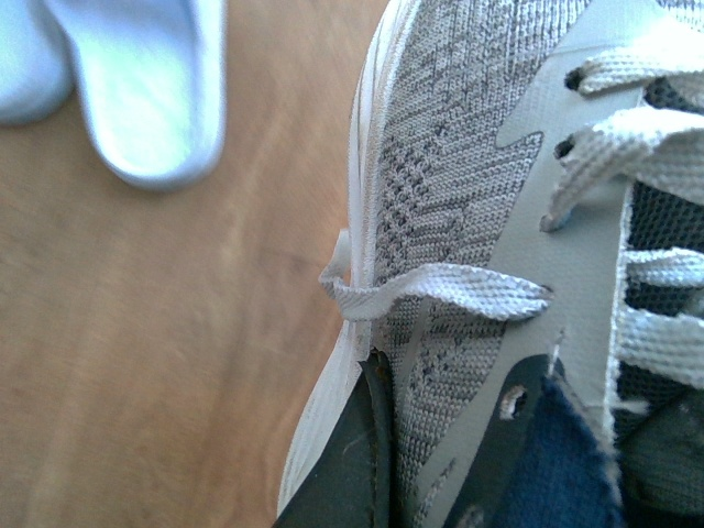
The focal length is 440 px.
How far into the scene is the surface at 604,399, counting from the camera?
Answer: approximately 6.3 centimetres
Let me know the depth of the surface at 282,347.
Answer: approximately 34.3 centimetres
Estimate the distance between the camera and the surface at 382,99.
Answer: approximately 10.9 centimetres
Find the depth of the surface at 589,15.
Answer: approximately 7.9 centimetres
